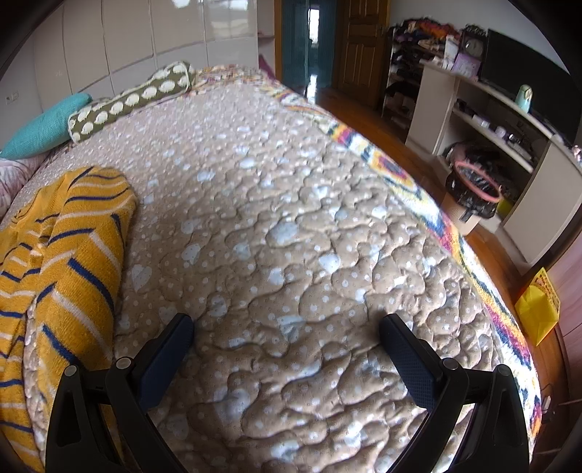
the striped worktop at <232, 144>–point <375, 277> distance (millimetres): Not visible
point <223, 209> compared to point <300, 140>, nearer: point <223, 209>
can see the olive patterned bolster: Yes
